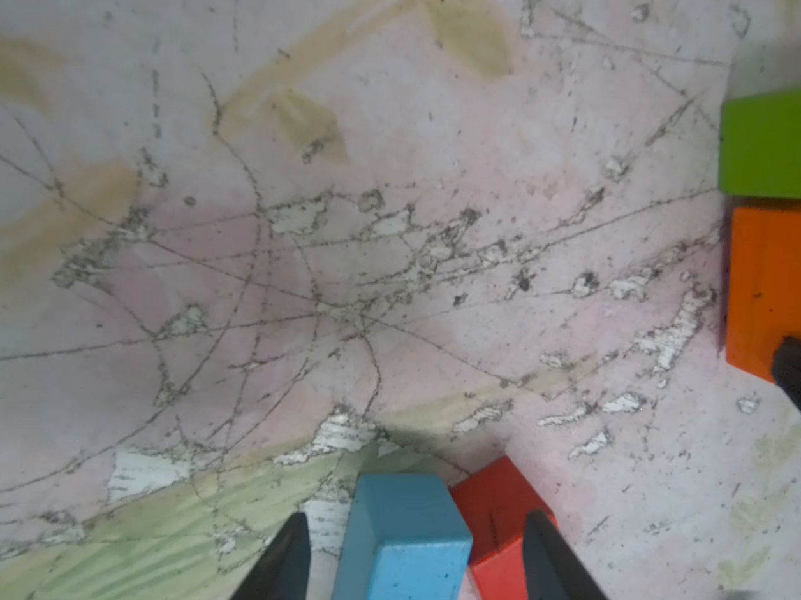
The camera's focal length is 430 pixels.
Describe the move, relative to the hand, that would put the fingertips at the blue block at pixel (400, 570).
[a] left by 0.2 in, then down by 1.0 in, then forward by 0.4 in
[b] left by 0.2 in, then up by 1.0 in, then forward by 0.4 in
[a]
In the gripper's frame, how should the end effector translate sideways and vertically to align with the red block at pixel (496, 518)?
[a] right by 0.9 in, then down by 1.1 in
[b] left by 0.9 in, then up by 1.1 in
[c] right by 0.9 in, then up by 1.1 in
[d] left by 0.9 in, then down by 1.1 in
[a]
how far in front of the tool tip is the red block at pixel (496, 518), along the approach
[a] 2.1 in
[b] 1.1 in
[b]
